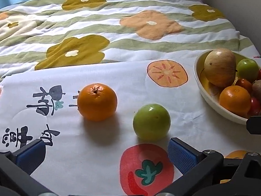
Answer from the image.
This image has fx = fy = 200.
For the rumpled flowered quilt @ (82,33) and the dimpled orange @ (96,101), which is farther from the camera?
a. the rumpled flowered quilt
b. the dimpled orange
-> a
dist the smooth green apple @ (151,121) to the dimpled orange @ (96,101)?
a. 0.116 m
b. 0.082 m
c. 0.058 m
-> b
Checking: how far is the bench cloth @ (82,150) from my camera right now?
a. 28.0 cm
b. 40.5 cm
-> a
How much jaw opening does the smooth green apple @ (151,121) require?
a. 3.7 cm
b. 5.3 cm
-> b
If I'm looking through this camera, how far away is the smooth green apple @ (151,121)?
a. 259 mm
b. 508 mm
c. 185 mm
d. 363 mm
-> a
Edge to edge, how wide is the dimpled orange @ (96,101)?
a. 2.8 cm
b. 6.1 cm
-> b
